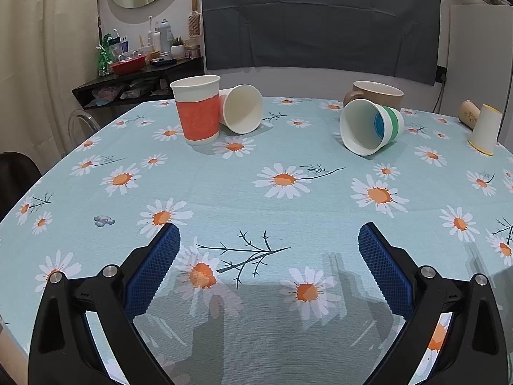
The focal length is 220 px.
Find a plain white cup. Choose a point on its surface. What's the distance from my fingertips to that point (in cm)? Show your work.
Where the fingertips would meet: pixel (267, 220), depth ~ 13.1 cm
Plain white cup: pixel (242, 108), depth ~ 33.1 cm
Forward = object depth - fingertip depth = 33.1 - 13.1 = 20.0 cm
Right of the fingertips ~ -3.8 cm
Down from the fingertips ~ -11.6 cm
Straight-line distance = sqrt(forward**2 + right**2 + down**2) = sqrt(20.0**2 + (-3.8)**2 + (-11.6)**2) = 23.4 cm
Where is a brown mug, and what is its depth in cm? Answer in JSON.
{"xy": [377, 95], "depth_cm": 32.0}
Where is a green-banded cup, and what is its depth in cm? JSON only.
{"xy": [372, 126], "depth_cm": 29.0}
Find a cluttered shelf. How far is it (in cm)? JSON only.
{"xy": [135, 71], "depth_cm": 77.6}
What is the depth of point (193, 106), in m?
0.271
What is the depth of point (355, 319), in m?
0.108
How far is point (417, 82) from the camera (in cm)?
87.4
